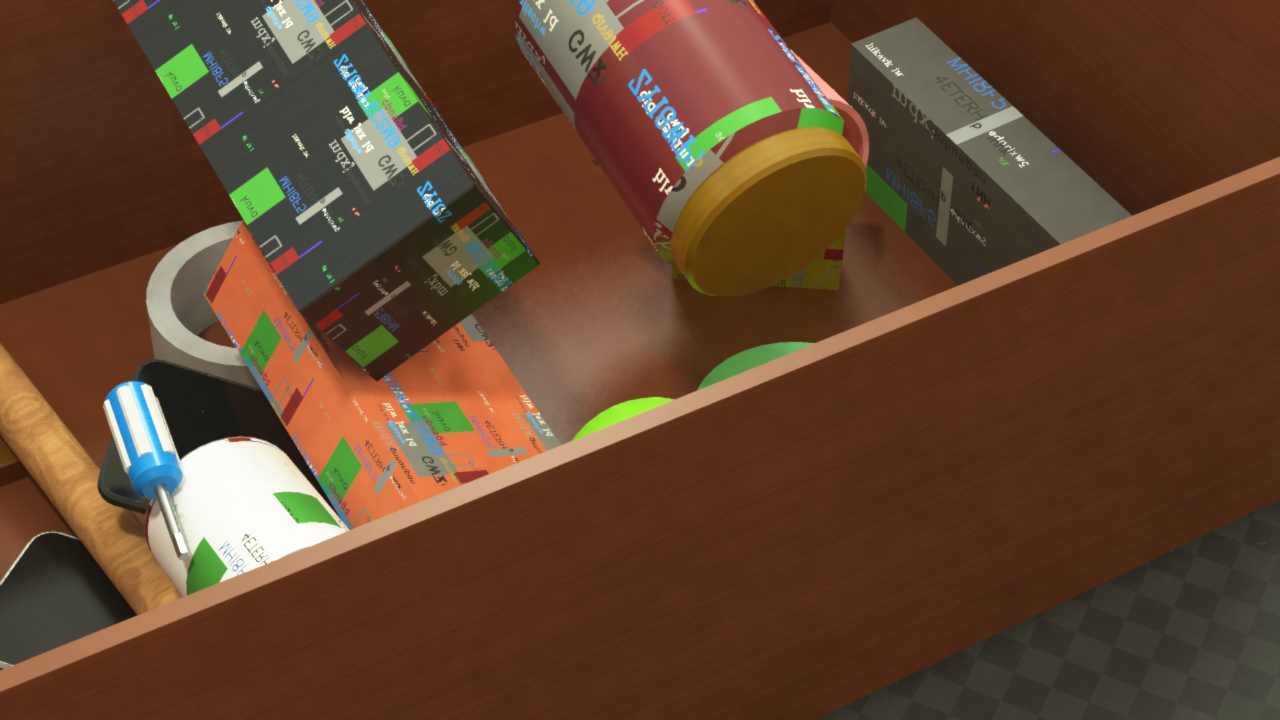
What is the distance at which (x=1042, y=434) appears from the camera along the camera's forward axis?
3.080 feet

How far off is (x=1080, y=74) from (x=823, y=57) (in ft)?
0.655

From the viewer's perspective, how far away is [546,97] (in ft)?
4.091

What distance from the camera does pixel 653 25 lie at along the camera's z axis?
3.010ft

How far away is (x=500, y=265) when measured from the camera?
3.078ft

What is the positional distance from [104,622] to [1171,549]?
1.524ft

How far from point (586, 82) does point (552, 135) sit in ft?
1.043

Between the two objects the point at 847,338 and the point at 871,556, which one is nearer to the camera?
the point at 847,338

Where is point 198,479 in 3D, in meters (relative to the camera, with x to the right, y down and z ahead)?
(-0.170, 0.046, 0.923)

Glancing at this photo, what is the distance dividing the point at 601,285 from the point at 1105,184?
24.8 centimetres

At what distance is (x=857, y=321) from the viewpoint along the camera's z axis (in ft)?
3.793

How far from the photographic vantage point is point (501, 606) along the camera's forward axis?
0.820 m

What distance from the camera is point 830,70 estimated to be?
4.251 feet

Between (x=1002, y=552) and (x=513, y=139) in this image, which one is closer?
(x=1002, y=552)

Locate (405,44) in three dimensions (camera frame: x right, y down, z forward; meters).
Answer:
(-0.115, -0.155, 1.172)

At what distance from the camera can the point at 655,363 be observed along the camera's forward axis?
1.130 metres

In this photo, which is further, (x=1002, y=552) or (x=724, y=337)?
(x=724, y=337)

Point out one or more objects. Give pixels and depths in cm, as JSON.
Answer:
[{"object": "jar", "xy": [701, 131], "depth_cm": 89.4}]
